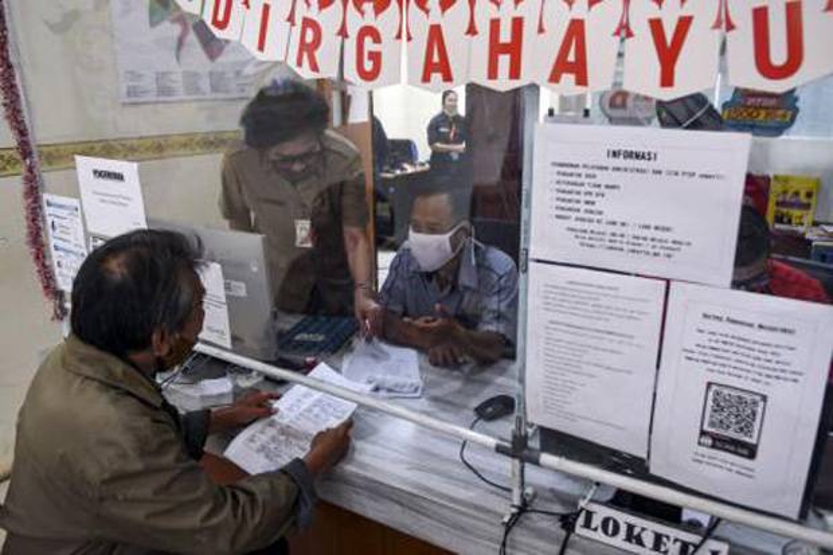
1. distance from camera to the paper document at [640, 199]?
1.50 m
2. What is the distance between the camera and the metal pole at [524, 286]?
1.65 m
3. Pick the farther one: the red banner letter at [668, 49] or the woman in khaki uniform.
the woman in khaki uniform
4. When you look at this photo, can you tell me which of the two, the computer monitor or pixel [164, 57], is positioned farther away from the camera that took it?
pixel [164, 57]
